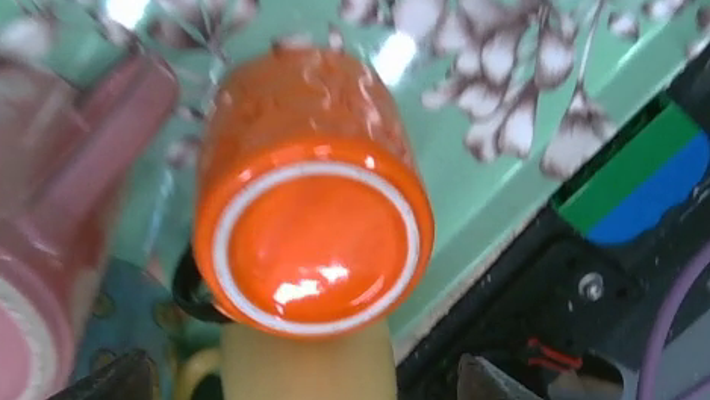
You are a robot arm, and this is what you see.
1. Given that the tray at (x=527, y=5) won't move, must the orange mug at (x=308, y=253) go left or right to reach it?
Right.
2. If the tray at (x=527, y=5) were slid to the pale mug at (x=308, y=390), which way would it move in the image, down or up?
Down.
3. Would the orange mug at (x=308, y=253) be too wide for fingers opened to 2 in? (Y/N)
Y.
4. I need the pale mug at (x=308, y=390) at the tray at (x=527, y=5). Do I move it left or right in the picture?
Right.
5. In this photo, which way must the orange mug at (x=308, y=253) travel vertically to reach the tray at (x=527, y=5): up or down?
Up.
